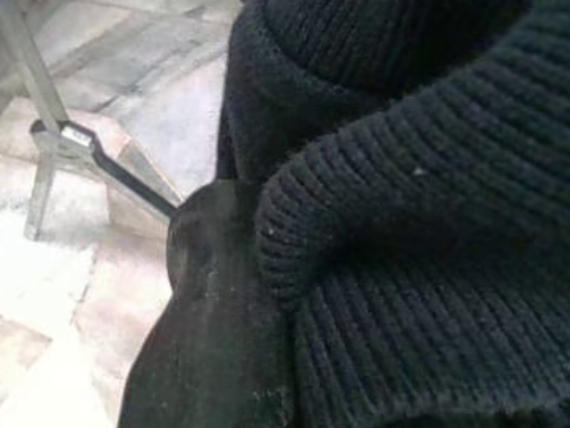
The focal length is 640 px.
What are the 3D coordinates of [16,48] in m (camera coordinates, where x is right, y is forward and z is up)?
(-0.262, 0.600, 0.162)

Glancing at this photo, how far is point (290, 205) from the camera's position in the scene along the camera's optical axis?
0.202ft

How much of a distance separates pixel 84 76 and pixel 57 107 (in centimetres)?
50.1

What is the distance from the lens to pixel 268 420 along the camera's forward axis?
55mm

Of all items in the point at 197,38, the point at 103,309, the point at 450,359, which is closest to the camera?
the point at 450,359

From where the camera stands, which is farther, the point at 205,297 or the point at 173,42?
the point at 173,42

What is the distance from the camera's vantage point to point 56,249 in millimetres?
955

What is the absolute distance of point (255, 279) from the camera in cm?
6.5

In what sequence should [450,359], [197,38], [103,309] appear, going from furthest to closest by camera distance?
[197,38], [103,309], [450,359]

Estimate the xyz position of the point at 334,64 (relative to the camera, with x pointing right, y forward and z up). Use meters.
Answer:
(0.006, 0.070, 0.016)

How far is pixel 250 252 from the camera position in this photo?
0.225 ft

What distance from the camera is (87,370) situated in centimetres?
85.7

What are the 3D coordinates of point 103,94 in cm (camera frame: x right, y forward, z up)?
(-32.7, 113.1, 21.7)

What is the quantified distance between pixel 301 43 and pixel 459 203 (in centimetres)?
2.7

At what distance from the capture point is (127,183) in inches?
29.40

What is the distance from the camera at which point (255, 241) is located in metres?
0.071

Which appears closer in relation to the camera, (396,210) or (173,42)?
(396,210)

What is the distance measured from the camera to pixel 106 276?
3.042 ft

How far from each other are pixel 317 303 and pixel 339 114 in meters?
0.022

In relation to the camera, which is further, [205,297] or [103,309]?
[103,309]

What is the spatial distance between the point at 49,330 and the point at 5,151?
0.356 metres

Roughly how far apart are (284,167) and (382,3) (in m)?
0.019
